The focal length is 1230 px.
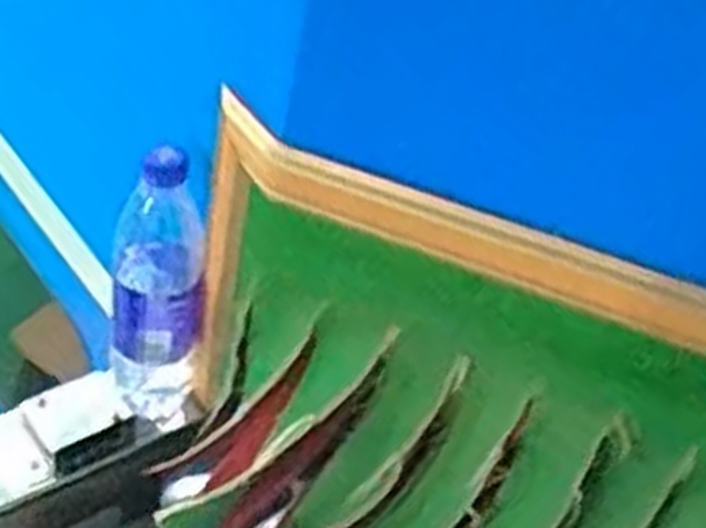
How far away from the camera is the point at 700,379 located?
0.771 metres

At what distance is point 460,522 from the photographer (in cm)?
83.8

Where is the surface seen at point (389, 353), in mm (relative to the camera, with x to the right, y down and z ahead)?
(24, 60, 827)

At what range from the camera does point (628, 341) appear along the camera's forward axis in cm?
78.0

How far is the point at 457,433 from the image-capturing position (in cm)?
82.8

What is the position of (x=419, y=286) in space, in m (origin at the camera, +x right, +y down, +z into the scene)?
(0.042, 0.015, 0.807)

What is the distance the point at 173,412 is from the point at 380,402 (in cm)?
19.2

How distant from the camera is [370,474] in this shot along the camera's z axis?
0.841 metres

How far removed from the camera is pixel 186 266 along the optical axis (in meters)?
0.879

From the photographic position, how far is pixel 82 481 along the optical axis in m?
0.908

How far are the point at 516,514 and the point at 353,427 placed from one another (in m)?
0.124

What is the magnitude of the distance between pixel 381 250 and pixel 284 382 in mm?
124

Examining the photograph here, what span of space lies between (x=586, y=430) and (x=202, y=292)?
0.281m

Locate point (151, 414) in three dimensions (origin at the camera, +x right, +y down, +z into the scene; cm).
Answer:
(-15.5, 11.6, 94.0)

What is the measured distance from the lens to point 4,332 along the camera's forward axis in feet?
6.543

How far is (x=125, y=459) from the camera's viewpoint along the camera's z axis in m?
0.923

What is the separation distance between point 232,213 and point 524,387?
8.68 inches
